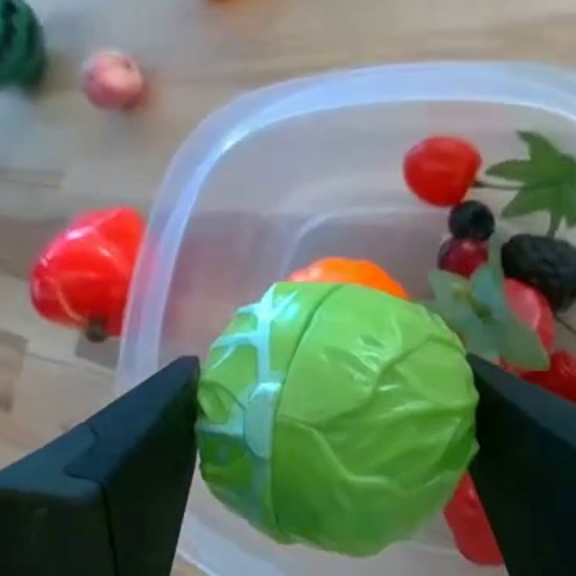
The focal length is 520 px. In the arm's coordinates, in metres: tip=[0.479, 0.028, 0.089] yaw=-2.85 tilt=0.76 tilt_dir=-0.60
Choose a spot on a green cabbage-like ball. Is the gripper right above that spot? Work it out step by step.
Green cabbage-like ball: pixel (340, 392)
Spot straight below the gripper: (334, 380)
Offset right in the image ≈ 0.014 m
Offset up in the image ≈ -0.003 m
Image right, in the arm's axes = (cos(yaw), sin(yaw)) = (cos(-2.85), sin(-2.85)) = (-0.958, -0.287)
Image up, in the arm's axes = (-sin(yaw), cos(yaw)) = (0.287, -0.958)
Move = offset right × image right + offset up × image up = 0.014 × (-0.958, -0.287) + (-0.003) × (0.287, -0.958) = (-0.014, -0.001) m
Goal = tip + move = (0.479, 0.028) + (-0.014, -0.001) = (0.465, 0.027) m
Distance to move = √((-0.014)² + (-0.001)²) = 0.014 m
Lined up (within 0.02 m)? 0.014 < 0.02, so yes
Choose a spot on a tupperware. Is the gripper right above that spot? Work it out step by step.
Tupperware: pixel (285, 194)
Spot straight below the gripper: (334, 380)
Offset right in the image ≈ -0.064 m
Offset up in the image ≈ 0.086 m
Image right, in the arm's axes = (cos(yaw), sin(yaw)) = (cos(-2.85), sin(-2.85)) = (-0.958, -0.287)
Image up, in the arm's axes = (-sin(yaw), cos(yaw)) = (0.287, -0.958)
Move = offset right × image right + offset up × image up = -0.064 × (-0.958, -0.287) + 0.086 × (0.287, -0.958) = (0.086, -0.064) m
Goal = tip + move = (0.479, 0.028) + (0.086, -0.064) = (0.565, -0.036) m
Distance to move = √(0.086² + (-0.064)²) = 0.107 m
Lined up (within 0.02 m)? 0.107 ≥ 0.02, so no
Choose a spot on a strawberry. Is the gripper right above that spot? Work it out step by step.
Strawberry: pixel (567, 378)
Spot straight below the gripper: (334, 380)
Offset right in the image ≈ 0.040 m
Offset up in the image ≈ 0.002 m
Image right, in the arm's axes = (cos(yaw), sin(yaw)) = (cos(-2.85), sin(-2.85)) = (-0.958, -0.287)
Image up, in the arm's axes = (-sin(yaw), cos(yaw)) = (0.287, -0.958)
Move = offset right × image right + offset up × image up = 0.040 × (-0.958, -0.287) + 0.002 × (0.287, -0.958) = (-0.038, -0.013) m
Goal = tip + move = (0.479, 0.028) + (-0.038, -0.013) = (0.441, 0.015) m
Distance to move = √((-0.038)² + (-0.013)²) = 0.040 m
Lined up (within 0.02 m)? 0.040 ≥ 0.02, so no
